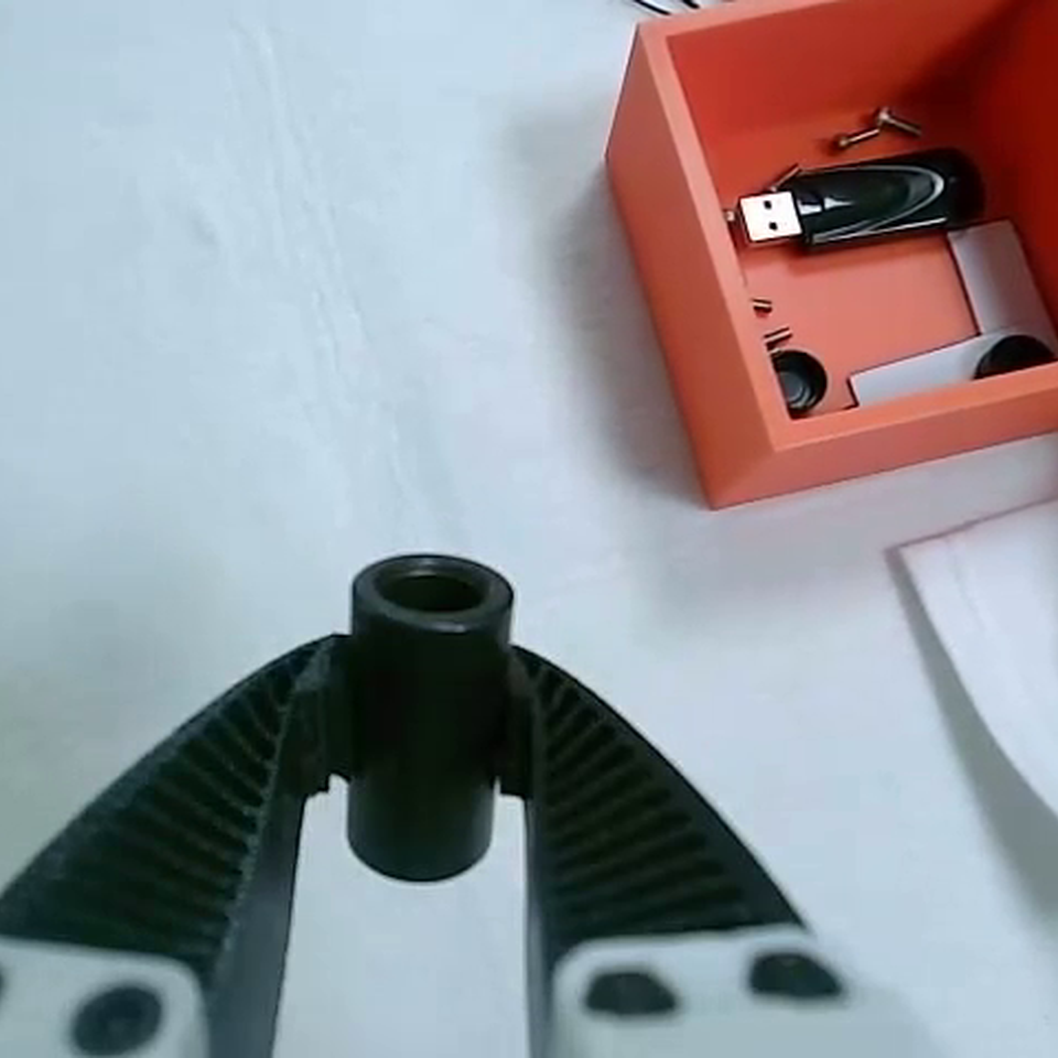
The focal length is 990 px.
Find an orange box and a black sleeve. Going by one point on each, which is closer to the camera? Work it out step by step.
Orange box: pixel (702, 287), depth: about 21.3 cm
Black sleeve: pixel (430, 761), depth: about 13.2 cm
Compare the depths: 13.2 < 21.3
Closer: black sleeve
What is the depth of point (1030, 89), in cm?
23.6
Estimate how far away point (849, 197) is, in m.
0.246
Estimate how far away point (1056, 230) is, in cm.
23.9
